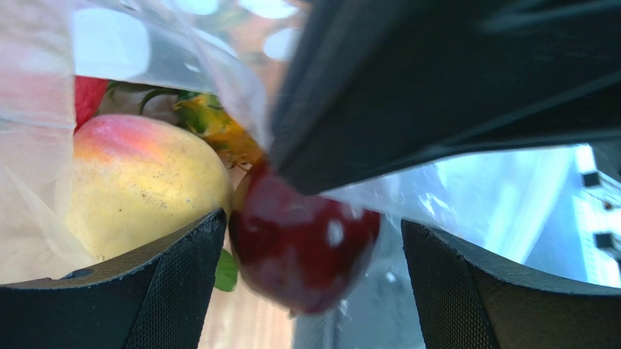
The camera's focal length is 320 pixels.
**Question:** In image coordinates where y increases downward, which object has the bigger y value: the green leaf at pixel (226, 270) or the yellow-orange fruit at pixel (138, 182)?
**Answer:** the green leaf

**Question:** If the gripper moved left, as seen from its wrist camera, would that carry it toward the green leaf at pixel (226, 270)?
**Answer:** yes

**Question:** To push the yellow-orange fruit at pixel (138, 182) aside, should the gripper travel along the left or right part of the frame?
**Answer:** left

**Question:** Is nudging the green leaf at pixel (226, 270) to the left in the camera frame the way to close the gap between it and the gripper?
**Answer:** no

